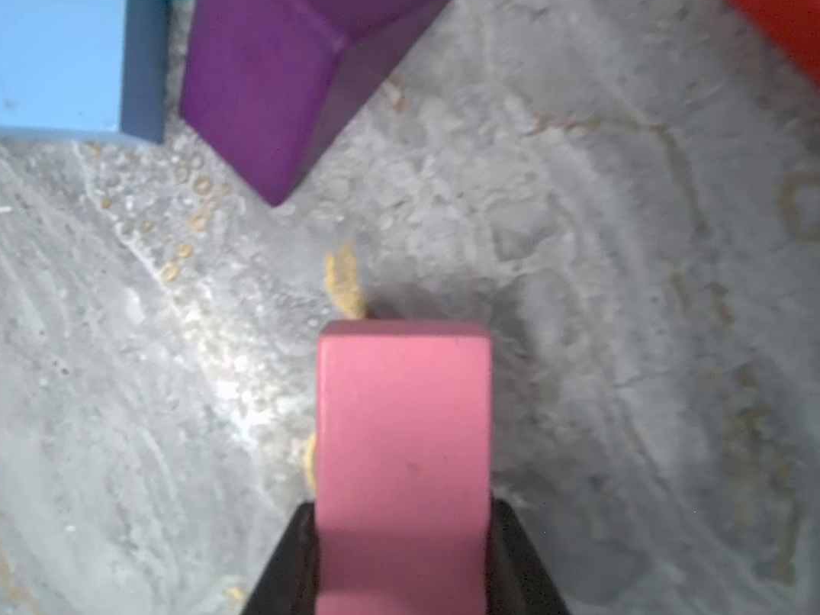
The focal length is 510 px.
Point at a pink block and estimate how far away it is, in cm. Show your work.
Pixel: (401, 373)
Opposite edges: (316, 514), (489, 515)
Size in pixels = sqrt((489 - 316)^2 + (515 - 514)^2) = 173 px
Physical size: about 2.8 cm
Distance = focal length * physical size / size in pixels = 510 * 2.8 / 173 = 8.3 cm
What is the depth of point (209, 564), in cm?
10.8
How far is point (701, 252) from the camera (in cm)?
10.4
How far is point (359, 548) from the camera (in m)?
0.08
